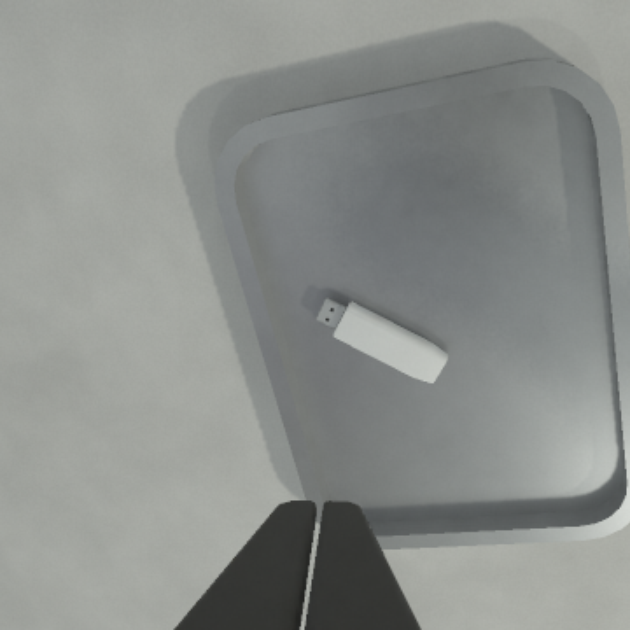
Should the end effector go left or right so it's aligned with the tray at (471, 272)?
Going by the photo, right.
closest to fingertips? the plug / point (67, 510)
Closest is the plug.
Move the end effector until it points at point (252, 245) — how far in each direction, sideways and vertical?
Needs 3.1 cm to the left and 0.6 cm up to point at point (252, 245).
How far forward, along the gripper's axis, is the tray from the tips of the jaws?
Approx. 11.0 cm.
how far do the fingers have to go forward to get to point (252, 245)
Still 11.4 cm.
